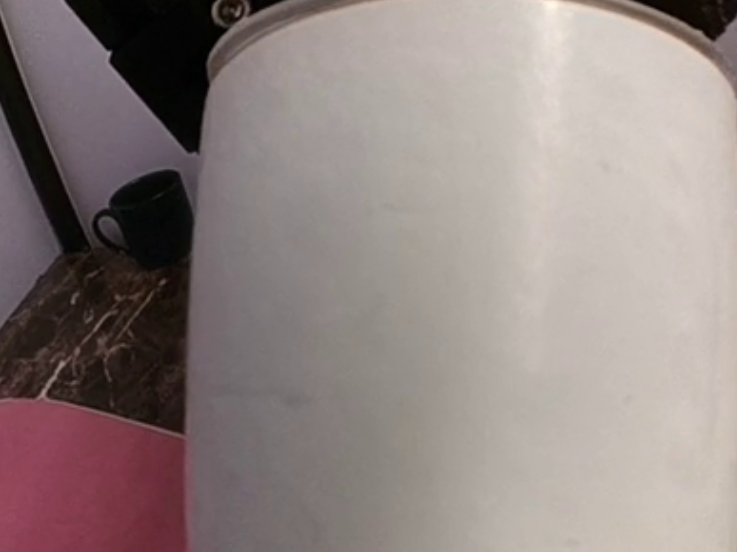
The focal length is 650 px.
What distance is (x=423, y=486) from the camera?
0.141 ft

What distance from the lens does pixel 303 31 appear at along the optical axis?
0.059 m

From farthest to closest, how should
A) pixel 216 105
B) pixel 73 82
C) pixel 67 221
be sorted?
pixel 67 221 > pixel 73 82 > pixel 216 105

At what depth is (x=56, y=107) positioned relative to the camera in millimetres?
826

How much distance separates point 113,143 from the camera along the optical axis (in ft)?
2.779

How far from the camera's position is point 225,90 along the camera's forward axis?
0.067 meters

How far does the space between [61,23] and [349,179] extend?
0.870 metres

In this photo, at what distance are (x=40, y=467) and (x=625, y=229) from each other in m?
0.545

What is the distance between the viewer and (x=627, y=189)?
4.8 cm

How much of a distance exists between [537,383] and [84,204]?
0.978 metres

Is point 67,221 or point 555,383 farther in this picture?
point 67,221

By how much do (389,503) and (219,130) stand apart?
4.2 centimetres

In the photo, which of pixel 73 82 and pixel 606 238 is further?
pixel 73 82

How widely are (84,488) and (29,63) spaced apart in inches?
24.25

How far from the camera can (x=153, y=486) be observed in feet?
1.469

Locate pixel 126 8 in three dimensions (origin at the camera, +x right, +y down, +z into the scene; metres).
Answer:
(-0.046, -0.051, 0.111)

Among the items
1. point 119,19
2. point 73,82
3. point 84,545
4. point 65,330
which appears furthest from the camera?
point 73,82

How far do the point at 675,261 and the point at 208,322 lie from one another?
4.2 centimetres

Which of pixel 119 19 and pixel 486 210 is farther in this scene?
pixel 119 19

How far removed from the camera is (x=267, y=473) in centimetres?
4.8

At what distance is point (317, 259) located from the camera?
0.049m

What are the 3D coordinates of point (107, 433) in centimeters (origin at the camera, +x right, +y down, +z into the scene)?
(-21.9, 12.6, 50.5)

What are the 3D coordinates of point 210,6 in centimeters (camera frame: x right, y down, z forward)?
(-2.5, -4.2, 9.4)
